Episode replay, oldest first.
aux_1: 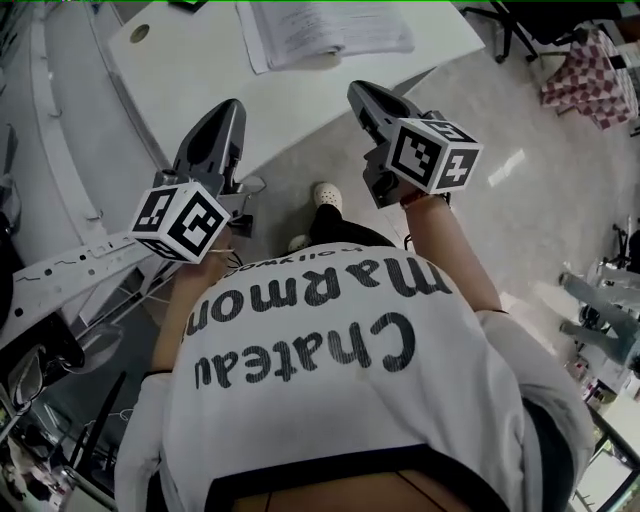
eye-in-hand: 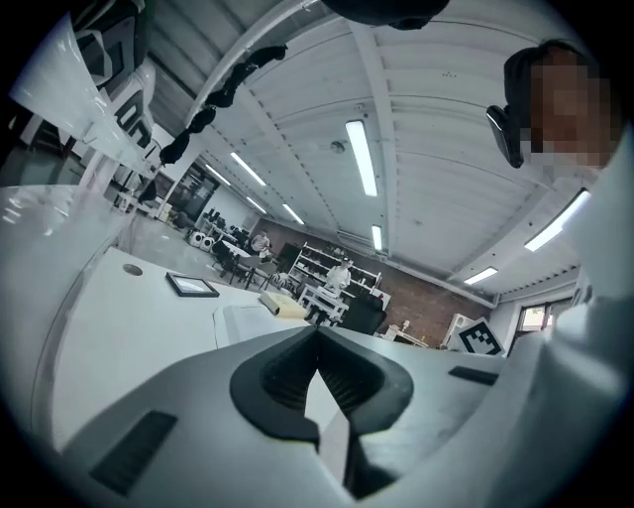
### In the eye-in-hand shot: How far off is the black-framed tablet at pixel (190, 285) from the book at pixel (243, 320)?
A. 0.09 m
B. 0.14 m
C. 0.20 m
C

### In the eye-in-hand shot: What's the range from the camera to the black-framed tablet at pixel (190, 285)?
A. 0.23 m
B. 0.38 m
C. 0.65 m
B

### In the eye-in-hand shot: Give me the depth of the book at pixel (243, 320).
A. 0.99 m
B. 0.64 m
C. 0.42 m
C

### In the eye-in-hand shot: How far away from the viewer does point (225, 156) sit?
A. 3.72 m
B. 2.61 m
A

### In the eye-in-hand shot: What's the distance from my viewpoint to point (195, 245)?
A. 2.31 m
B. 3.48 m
B

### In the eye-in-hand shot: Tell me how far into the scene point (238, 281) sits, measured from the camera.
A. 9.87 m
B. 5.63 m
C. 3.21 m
C

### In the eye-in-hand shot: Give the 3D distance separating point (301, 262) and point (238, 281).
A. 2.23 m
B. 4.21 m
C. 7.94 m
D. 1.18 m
A

